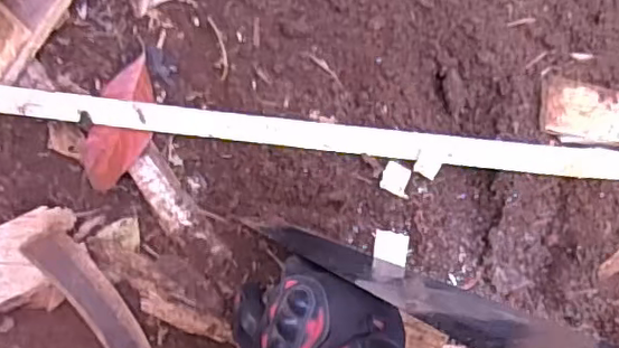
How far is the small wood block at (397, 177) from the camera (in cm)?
59.4
